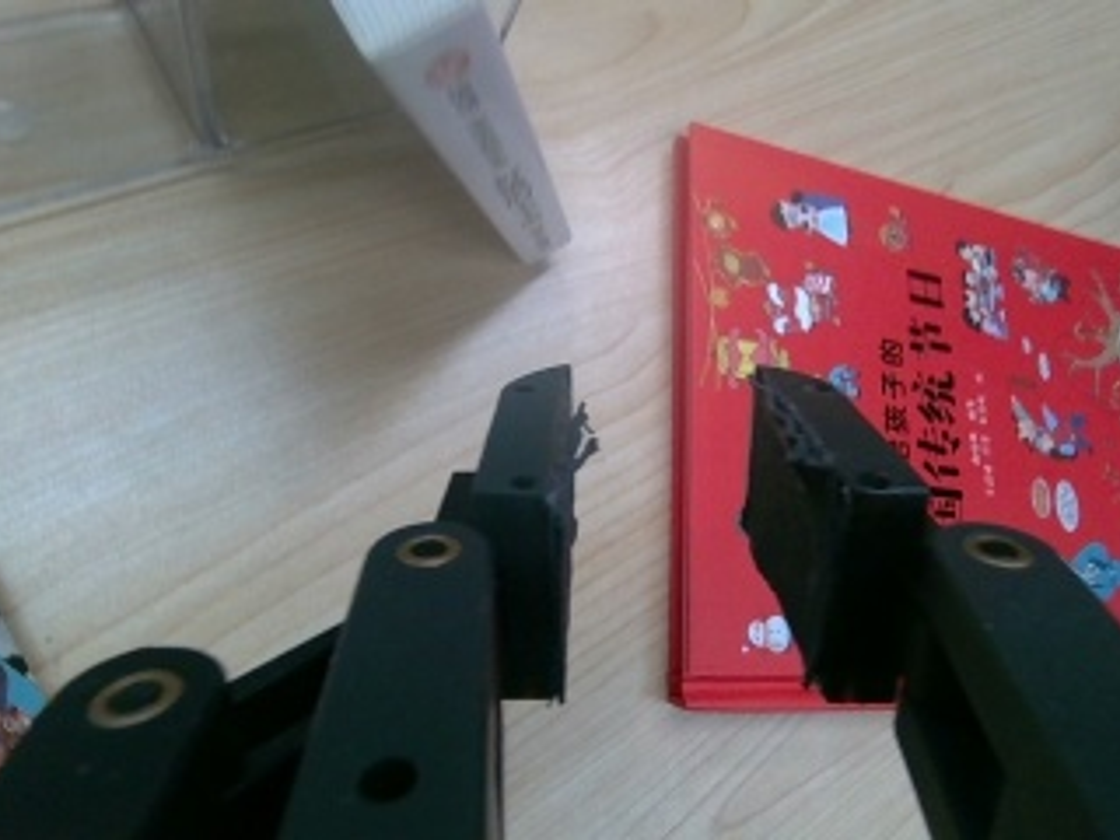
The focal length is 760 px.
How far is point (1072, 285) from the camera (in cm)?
28.8
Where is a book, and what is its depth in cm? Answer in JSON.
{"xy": [432, 47], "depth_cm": 9.2}
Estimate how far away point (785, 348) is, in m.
0.23
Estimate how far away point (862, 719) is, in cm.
22.0
